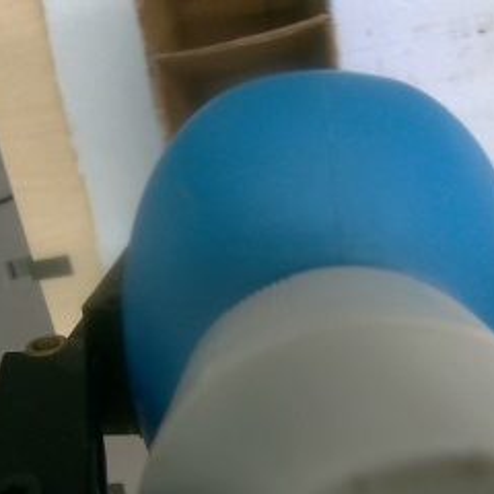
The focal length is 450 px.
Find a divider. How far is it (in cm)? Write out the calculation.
Pixel: (235, 50)
Opposite edges: (148, 69), (332, 34)
Span in the image = √((332 − 148)² + (69 − 34)²) = 187 px
Actual span ≈ 9.9 cm
Distance = focal length × actual span / span in the image = 450 × 9.9 / 187 = 23.8 cm
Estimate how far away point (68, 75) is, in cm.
40.9
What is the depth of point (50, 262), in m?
0.466
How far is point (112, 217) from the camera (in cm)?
43.8
